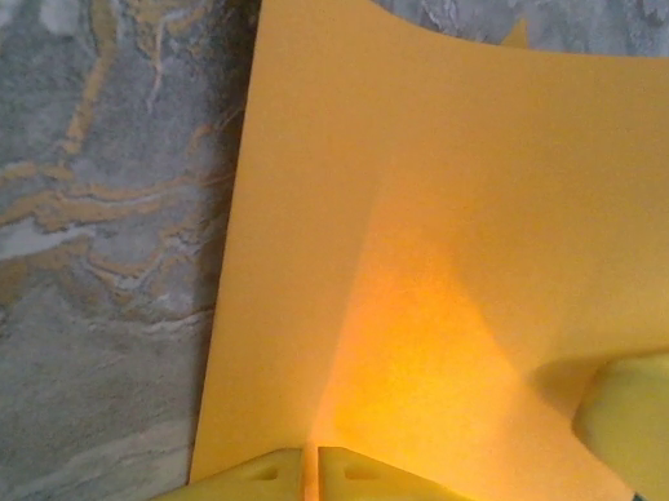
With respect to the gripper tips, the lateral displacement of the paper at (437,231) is 2.3 cm to the right.
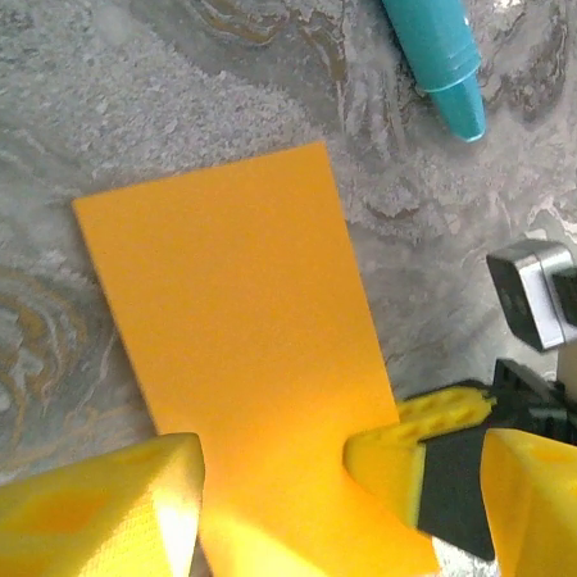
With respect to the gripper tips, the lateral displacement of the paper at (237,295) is 3.7 cm to the left.
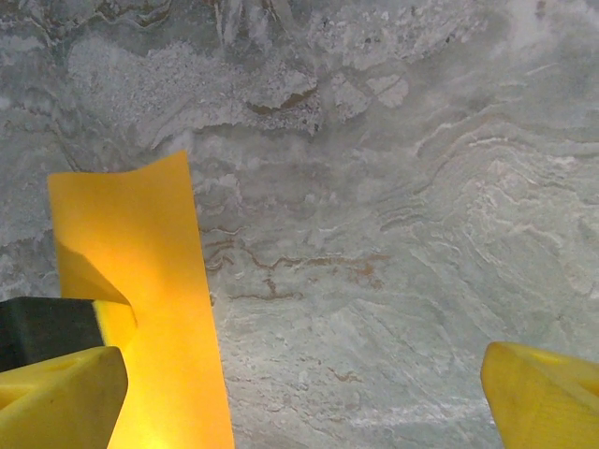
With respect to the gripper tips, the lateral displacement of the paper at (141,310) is 10.5 cm to the left.
